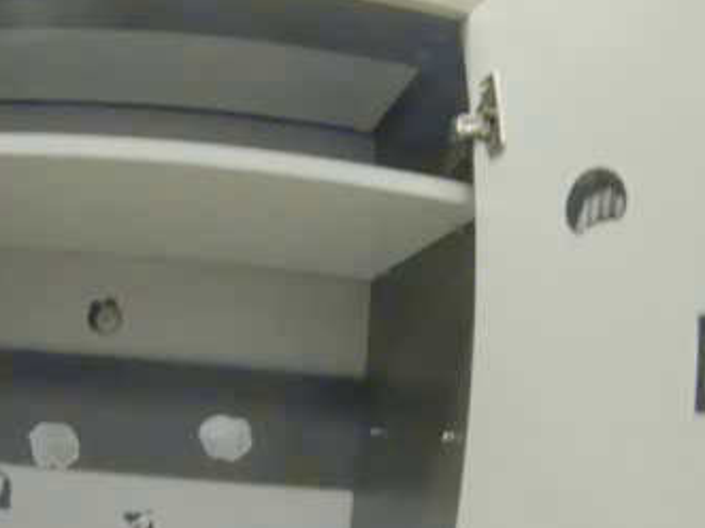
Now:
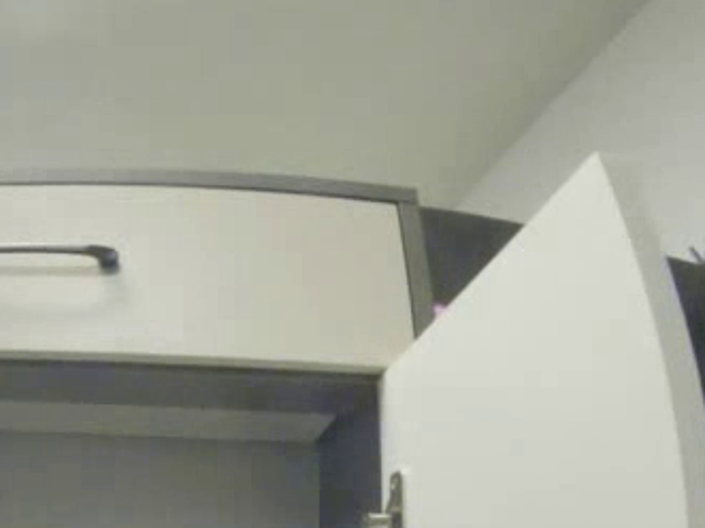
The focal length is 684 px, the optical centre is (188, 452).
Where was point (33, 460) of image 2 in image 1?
[89, 136]
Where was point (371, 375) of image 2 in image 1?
[455, 20]
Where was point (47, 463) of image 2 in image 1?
[104, 138]
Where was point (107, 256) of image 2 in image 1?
out of view
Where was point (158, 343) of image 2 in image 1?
out of view
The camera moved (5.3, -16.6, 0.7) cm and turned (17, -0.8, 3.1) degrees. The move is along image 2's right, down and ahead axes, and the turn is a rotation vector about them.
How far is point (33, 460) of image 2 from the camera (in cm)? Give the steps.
Match in image 1: (89, 136)
Lens distortion: too large to triangulate
Depth by eye ≈ 68.1 cm
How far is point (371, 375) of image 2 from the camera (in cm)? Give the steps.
Match in image 1: (455, 20)
Lens distortion: too large to triangulate
Depth by eye ≈ 43.0 cm
